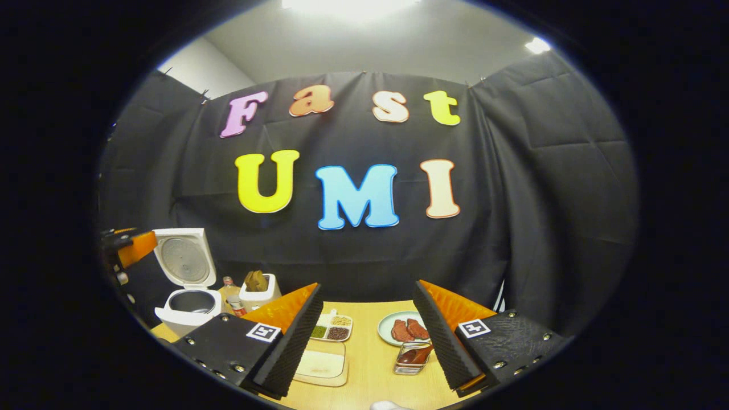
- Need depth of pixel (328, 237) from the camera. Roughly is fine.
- 74 centimeters
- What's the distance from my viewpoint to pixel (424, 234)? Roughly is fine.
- 76 centimeters
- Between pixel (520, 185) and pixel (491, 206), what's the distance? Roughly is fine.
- 20 centimeters
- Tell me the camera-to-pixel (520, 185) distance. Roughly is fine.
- 62 centimeters
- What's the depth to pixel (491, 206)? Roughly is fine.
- 76 centimeters
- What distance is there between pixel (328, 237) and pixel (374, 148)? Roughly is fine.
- 48 centimeters
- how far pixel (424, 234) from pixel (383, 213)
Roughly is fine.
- 21 centimeters
